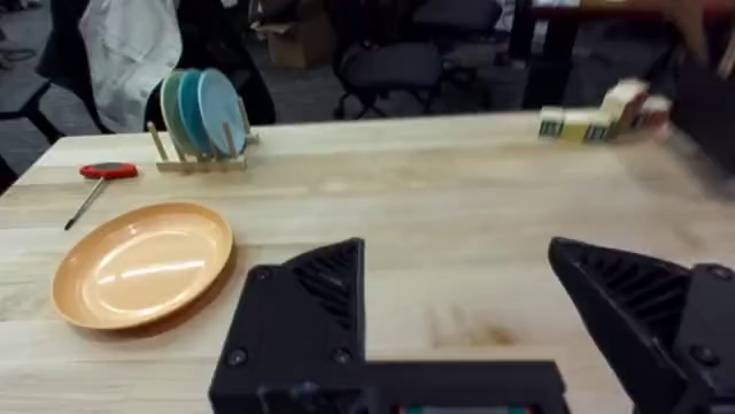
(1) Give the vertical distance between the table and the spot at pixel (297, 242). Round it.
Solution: 0.00 m
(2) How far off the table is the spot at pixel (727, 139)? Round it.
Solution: 0.07 m
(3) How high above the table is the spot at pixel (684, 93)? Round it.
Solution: 0.07 m
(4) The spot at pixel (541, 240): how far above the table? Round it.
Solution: 0.00 m
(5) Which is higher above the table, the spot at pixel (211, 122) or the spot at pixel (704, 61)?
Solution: the spot at pixel (704, 61)
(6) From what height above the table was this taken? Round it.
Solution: 0.35 m
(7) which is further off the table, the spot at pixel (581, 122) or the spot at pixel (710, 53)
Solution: the spot at pixel (710, 53)
